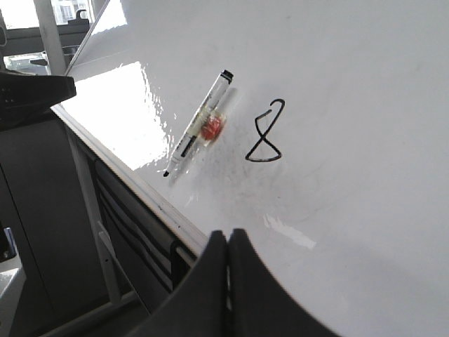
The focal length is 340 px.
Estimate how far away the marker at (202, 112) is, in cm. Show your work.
Physical span ≈ 14.8 cm
Endpoints: (165, 176), (228, 71)
Span in the image = sqrt((228 - 165)^2 + (176 - 71)^2) = 122 px
Depth = focal length * physical span / span in the image = 340 * 14.8 / 122 = 41.2 cm
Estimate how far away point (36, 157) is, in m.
0.953
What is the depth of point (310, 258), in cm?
26.7
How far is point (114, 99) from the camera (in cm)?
62.3
